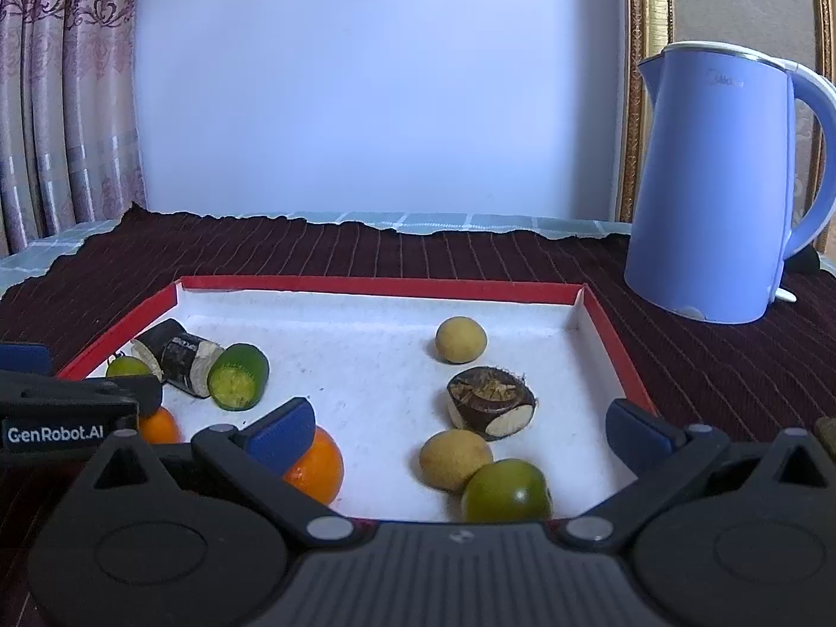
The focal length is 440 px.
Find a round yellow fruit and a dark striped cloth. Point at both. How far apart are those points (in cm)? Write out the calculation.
Round yellow fruit: pixel (460, 338), depth: about 26.3 cm
Dark striped cloth: pixel (807, 362), depth: about 26.2 cm
Offset in the image plane: about 27.0 cm
Depth offset = 26.3 - 26.2 = 0.1 cm
Straight-line distance = sqrt(offset in the image plane^2 + depth offset^2) = sqrt(27.0^2 + 0.1^2) = 27.0 cm
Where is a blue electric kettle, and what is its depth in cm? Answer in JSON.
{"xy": [714, 236], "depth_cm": 31.8}
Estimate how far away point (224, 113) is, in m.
0.88
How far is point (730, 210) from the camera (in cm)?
30.7
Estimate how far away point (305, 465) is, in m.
0.16
